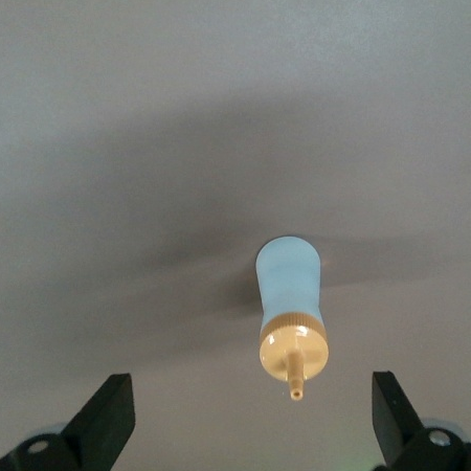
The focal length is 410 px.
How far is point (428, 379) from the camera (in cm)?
51.2
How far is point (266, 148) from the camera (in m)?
0.40
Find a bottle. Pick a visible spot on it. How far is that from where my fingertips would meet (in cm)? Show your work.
Where the fingertips would meet: pixel (254, 377), depth ~ 16.4 cm
Bottle: pixel (291, 311), depth ~ 31.5 cm
Forward = object depth - fingertip depth = 31.5 - 16.4 = 15.1 cm
Right of the fingertips ~ 1.9 cm
Down from the fingertips ~ 0.4 cm
Straight-line distance = sqrt(forward**2 + right**2 + down**2) = sqrt(15.1**2 + 1.9**2 + 0.4**2) = 15.2 cm
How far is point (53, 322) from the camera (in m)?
0.48
